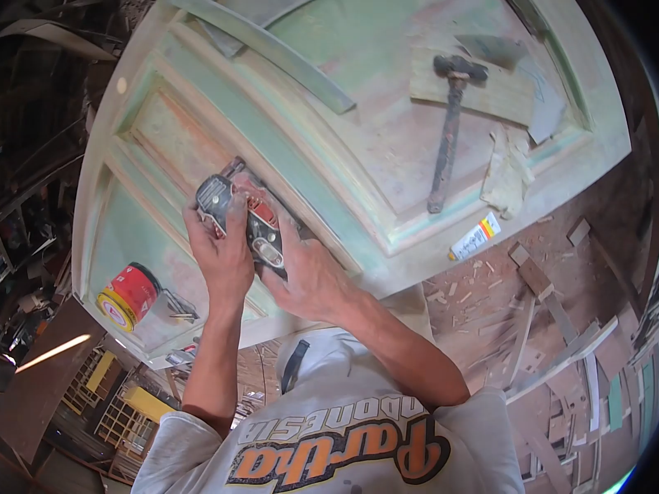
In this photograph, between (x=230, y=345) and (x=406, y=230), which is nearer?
(x=230, y=345)

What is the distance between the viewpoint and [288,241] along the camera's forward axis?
0.309 metres

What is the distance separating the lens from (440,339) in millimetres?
1755

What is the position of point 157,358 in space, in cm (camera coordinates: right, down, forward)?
(-93.6, 61.5, 105.5)

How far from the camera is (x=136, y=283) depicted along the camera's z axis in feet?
1.836

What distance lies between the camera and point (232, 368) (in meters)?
0.330

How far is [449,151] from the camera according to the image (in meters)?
0.318

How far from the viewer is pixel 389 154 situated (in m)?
0.364

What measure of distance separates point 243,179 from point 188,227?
120 millimetres

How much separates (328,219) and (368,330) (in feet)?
0.678

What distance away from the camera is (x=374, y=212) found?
424mm

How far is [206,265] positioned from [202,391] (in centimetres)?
20.3

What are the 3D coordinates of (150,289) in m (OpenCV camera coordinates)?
(-0.509, 0.118, 0.585)

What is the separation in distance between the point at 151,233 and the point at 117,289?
0.621 feet

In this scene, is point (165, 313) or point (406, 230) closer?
point (406, 230)

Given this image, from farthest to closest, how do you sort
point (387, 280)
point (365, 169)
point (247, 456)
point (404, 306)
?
point (404, 306) > point (387, 280) > point (365, 169) > point (247, 456)

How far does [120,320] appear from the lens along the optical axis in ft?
1.680

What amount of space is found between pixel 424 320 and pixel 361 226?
13.11 inches

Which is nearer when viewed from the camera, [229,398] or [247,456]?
[247,456]

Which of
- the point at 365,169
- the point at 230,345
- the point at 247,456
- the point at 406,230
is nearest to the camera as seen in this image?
the point at 247,456

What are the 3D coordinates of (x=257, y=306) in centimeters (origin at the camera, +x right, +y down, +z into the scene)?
(-17.3, 14.5, 58.6)

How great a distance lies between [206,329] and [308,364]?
1.021 feet

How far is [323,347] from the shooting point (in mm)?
555
